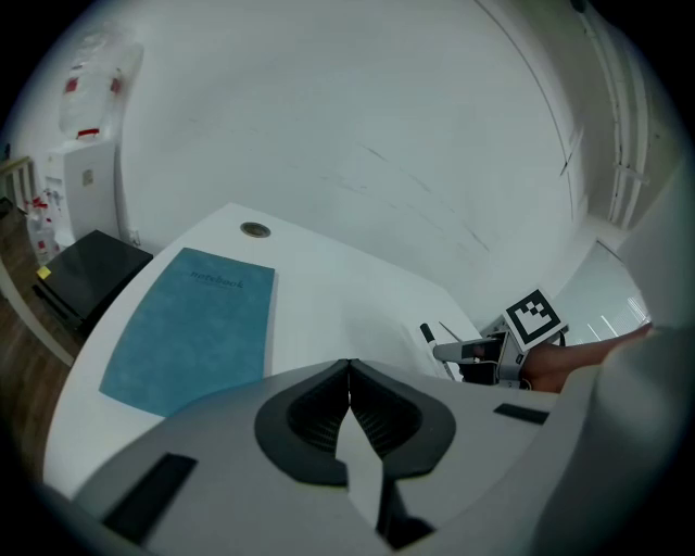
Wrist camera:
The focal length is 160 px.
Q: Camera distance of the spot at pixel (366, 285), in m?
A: 0.382
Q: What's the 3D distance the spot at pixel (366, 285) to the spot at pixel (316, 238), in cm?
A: 19.2
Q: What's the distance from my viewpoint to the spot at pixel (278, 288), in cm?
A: 24.3
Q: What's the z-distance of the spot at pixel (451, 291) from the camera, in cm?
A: 105.4
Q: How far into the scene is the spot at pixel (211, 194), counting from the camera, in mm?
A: 494
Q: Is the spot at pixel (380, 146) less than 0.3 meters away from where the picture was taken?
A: no
